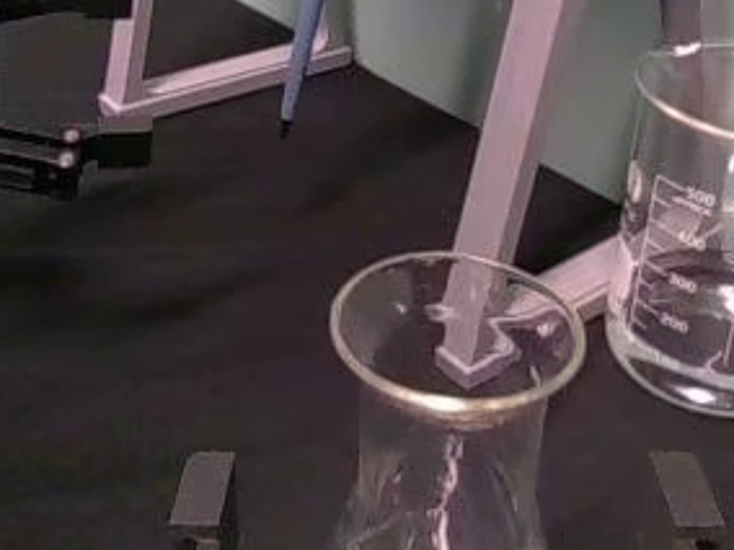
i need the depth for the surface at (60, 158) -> Roughly 0.326 meters
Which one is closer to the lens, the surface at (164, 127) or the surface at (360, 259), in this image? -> The surface at (360, 259)
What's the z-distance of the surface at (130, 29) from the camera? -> Roughly 0.552 meters
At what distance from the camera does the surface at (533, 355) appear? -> Roughly 0.193 meters
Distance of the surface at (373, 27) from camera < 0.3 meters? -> No
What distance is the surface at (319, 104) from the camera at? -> Roughly 0.604 meters
